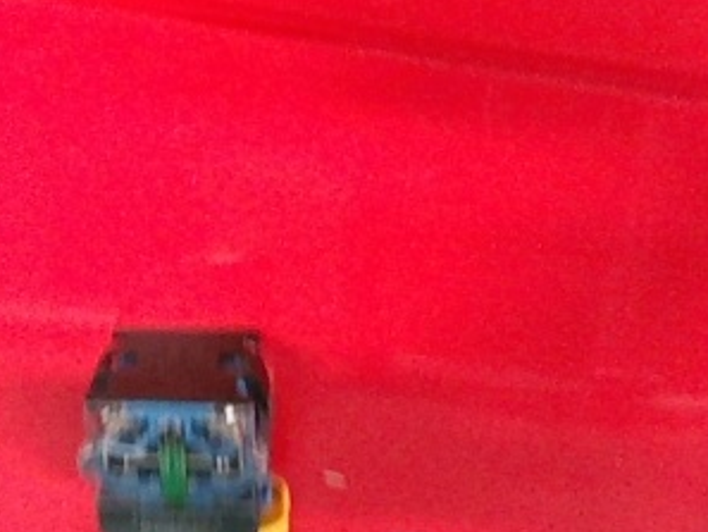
Question: Point x=148, y=94 is how far from the camera? (in metres) A rough figure will do.
Answer: From where the picture was taken, point x=148, y=94 is about 0.17 meters away.

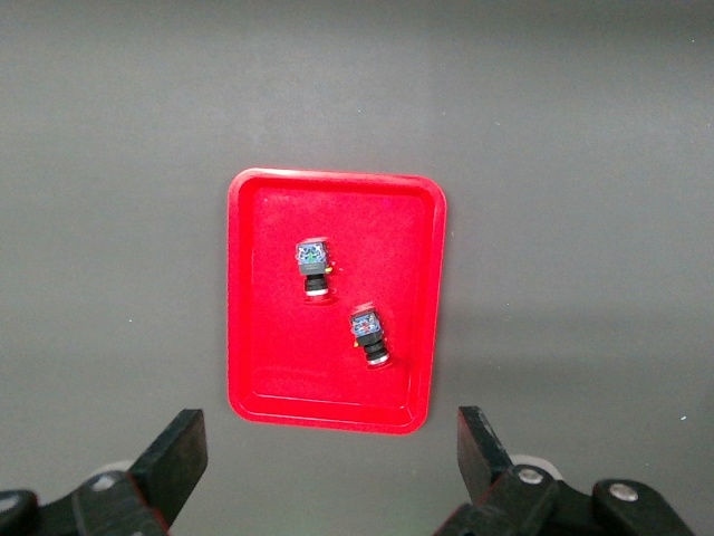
Question: Point x=481, y=466 is how far from the camera? (in metres) A rough figure will do.
Answer: From where the picture was taken, point x=481, y=466 is about 0.12 meters away.

